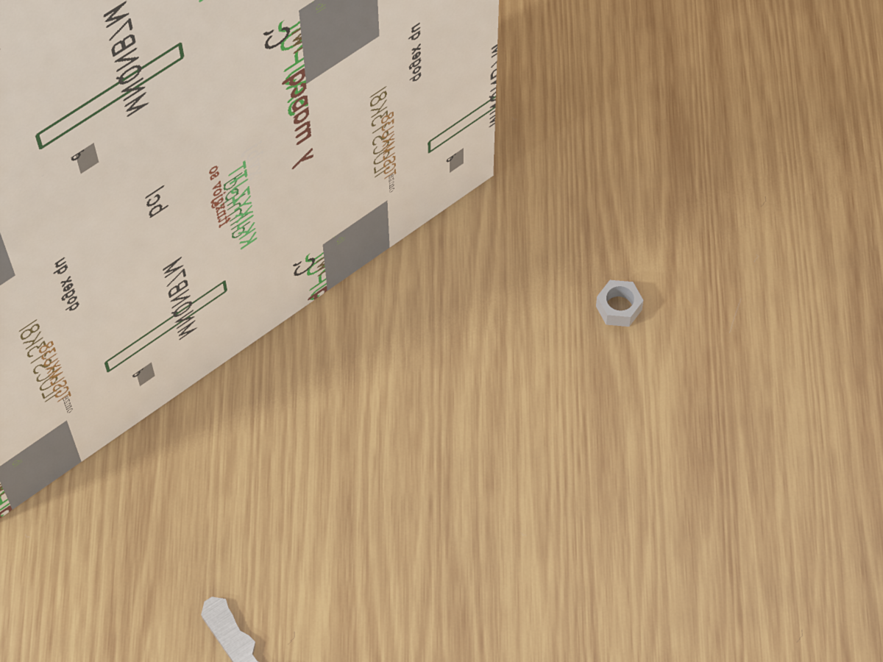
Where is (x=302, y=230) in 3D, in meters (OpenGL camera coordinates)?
(-0.042, 0.030, -0.669)

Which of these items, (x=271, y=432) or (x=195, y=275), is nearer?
(x=195, y=275)

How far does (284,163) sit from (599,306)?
0.127 metres

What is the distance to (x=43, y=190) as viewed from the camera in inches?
22.00

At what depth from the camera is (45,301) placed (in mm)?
599

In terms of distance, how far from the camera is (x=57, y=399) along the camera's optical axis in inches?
25.32

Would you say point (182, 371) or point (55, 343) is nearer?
point (55, 343)

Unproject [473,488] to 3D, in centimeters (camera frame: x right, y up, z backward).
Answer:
(1.0, -4.9, -67.9)

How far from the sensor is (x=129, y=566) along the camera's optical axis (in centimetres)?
66.7

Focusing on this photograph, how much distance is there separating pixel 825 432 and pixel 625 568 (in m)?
0.079

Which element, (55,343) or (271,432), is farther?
(271,432)

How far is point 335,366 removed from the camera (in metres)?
0.699

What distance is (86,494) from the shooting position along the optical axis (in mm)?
678

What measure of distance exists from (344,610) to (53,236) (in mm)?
154

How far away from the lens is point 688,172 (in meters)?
0.732

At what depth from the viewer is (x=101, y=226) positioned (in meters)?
0.590

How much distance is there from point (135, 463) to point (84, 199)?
0.132 metres

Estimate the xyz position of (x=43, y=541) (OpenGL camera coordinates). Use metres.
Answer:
(-0.121, -0.064, -0.671)

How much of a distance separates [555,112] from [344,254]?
9.6cm

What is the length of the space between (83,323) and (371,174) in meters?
0.105

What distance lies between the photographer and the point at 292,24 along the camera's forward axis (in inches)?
22.83
